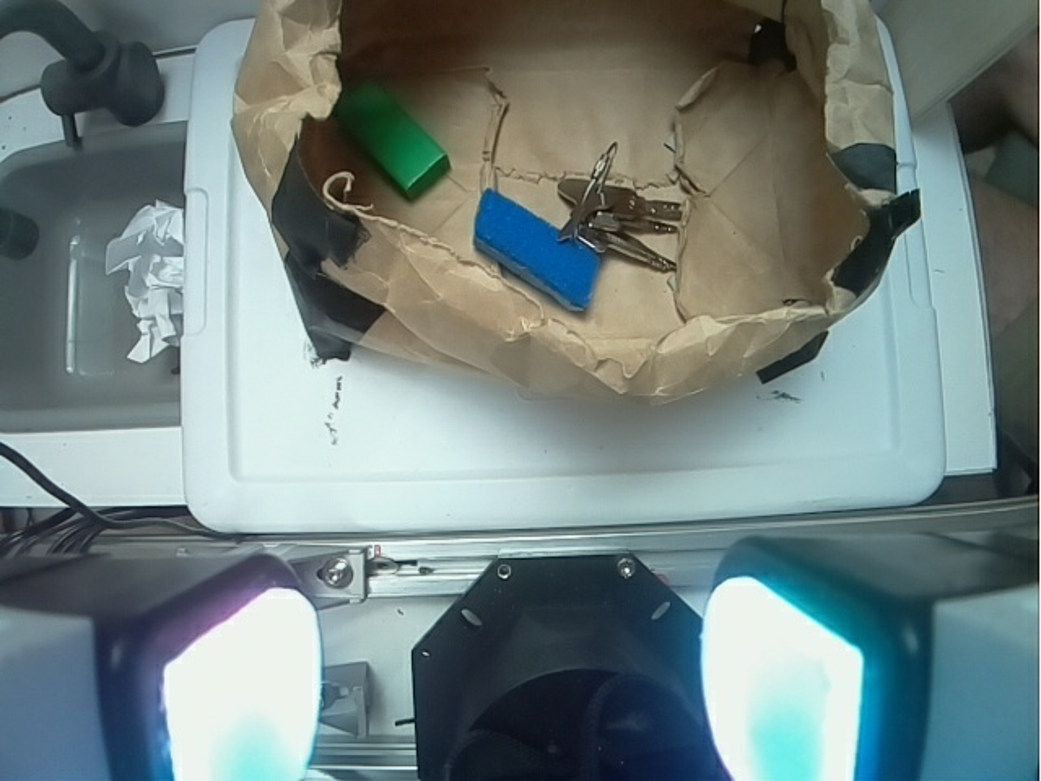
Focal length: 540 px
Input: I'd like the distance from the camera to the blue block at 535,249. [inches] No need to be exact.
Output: 10 inches
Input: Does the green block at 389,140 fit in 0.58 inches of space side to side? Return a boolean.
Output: false
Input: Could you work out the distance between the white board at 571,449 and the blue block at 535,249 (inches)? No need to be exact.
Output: 4 inches
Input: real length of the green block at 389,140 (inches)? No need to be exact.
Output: 3 inches
